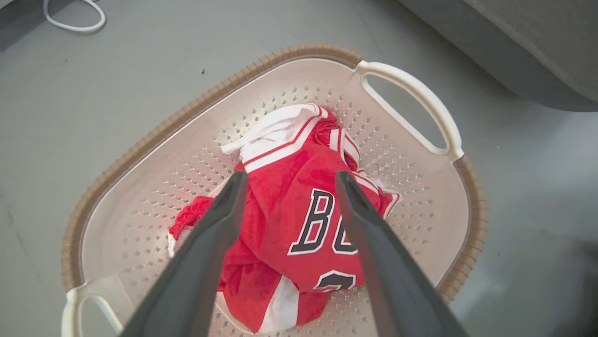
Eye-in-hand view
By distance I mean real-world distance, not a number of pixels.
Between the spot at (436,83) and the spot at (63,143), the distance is 23.9 inches.
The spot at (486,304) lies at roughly 11.4 inches from the camera.
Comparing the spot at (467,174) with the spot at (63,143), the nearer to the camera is the spot at (467,174).
